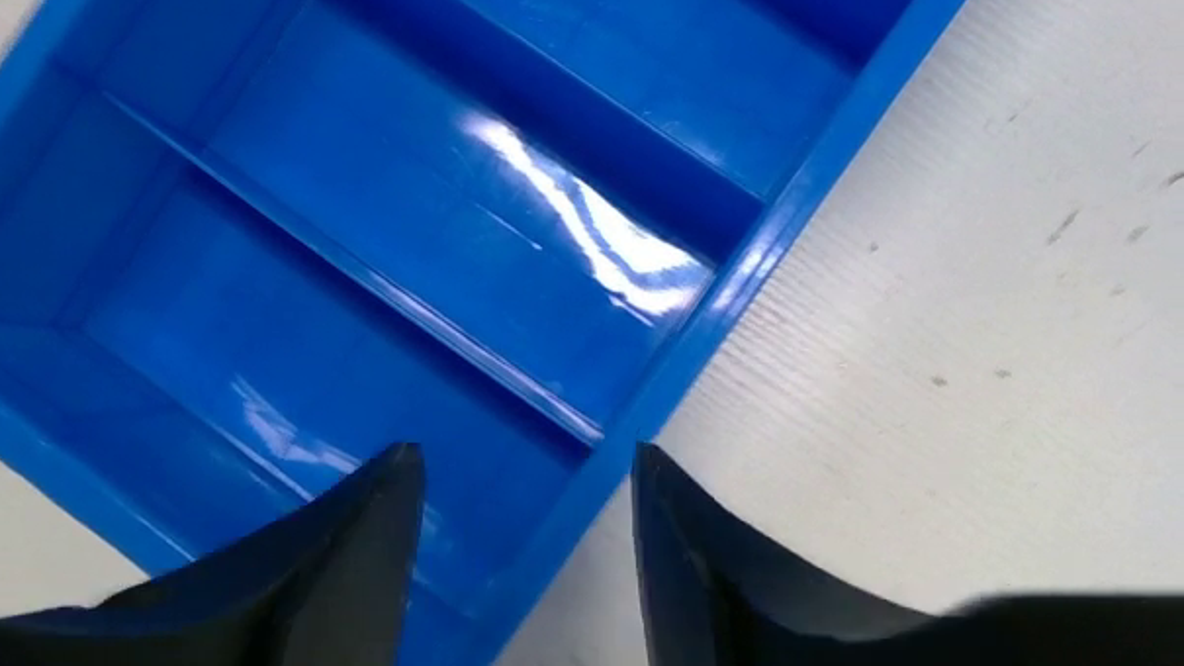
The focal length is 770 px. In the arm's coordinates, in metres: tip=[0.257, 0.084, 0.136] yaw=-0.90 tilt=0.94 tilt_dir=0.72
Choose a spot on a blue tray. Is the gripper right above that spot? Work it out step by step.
Blue tray: at (325, 179)
Going straight down, the gripper lands at: (562, 442)
Offset right in the picture ≈ -0.086 m
Offset up in the picture ≈ 0.095 m
Picture right, in the arm's axes = (cos(yaw), sin(yaw)) = (cos(-0.90), sin(-0.90)) = (0.622, -0.783)
Picture up, in the arm's axes = (-sin(yaw), cos(yaw)) = (0.783, 0.622)
Move = offset right * picture right + offset up * picture up = -0.086 * (0.622, -0.783) + 0.095 * (0.783, 0.622) = (0.021, 0.126) m
New position = tip + move = (0.257, 0.084) + (0.021, 0.126) = (0.278, 0.210) m
Distance to move = sqrt(0.021^2 + 0.126^2) = 0.128 m
Lined up (within 0.02 m)? 0.128 >= 0.02, so no
